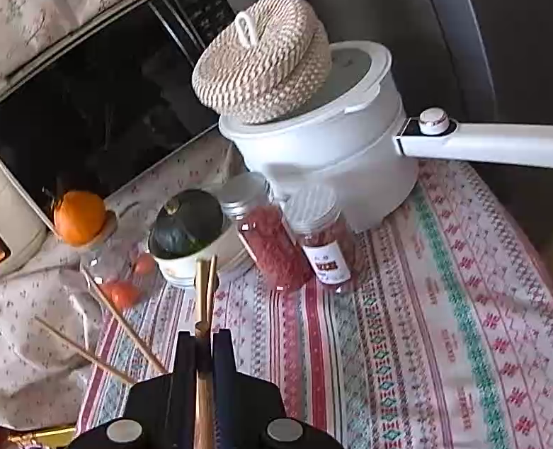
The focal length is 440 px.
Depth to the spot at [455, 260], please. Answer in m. 0.467
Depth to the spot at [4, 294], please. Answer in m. 0.688
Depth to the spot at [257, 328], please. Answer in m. 0.519
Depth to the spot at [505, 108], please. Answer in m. 0.549
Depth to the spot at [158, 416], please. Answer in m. 0.081
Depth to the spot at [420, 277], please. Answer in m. 0.471
